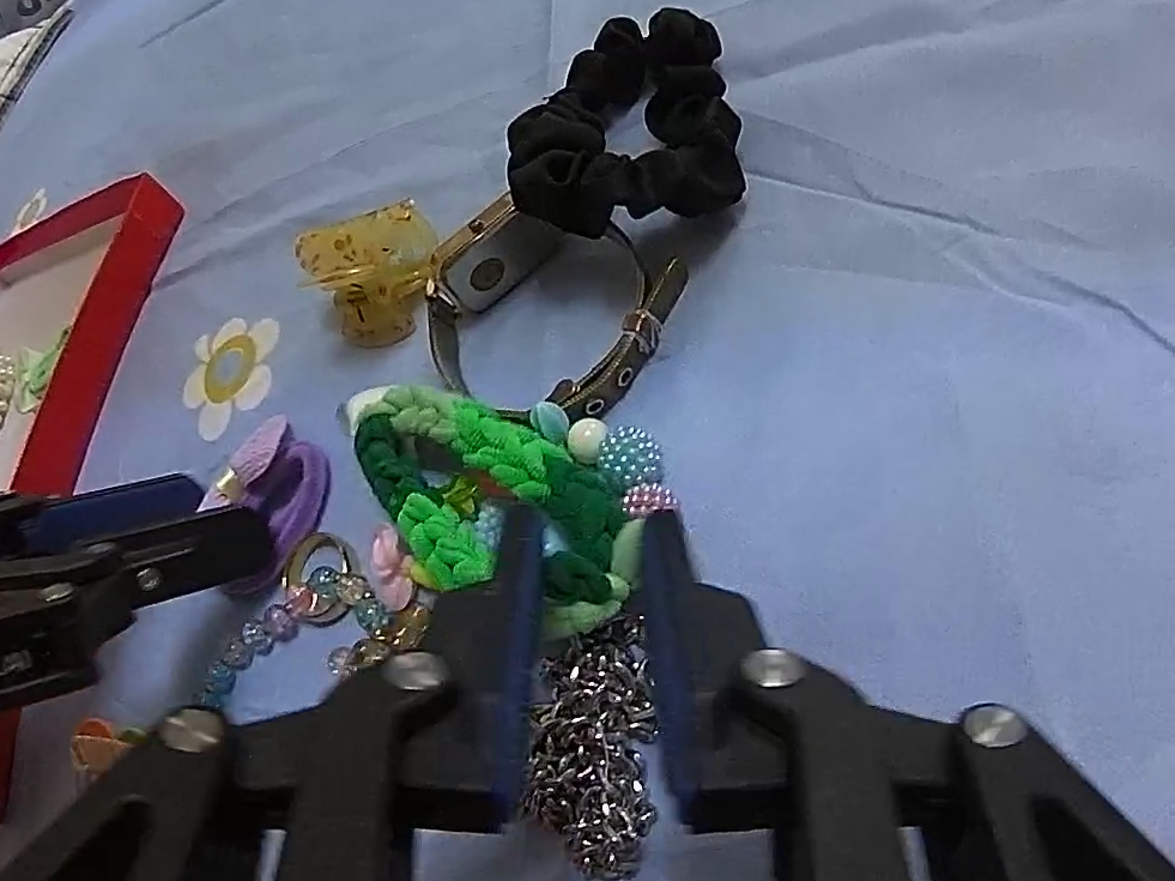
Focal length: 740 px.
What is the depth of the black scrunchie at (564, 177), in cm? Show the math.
True size ≈ 5.6 cm
Edges: (509, 148), (725, 102)
Size in the image = sqrt((725 - 509)^2 + (148 - 102)^2) = 221 px
Depth = focal length * true size / size in the image = 740 * 5.6 / 221 = 18.8 cm
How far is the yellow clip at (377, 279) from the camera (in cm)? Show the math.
True size ≈ 3.8 cm
Edges: (357, 216), (397, 341)
Size in the image = sqrt((397 - 357)^2 + (341 - 216)^2) = 131 px
Depth = focal length * true size / size in the image = 740 * 3.8 / 131 = 21.5 cm
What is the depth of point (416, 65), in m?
0.272
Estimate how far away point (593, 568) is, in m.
0.126
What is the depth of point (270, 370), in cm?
21.8
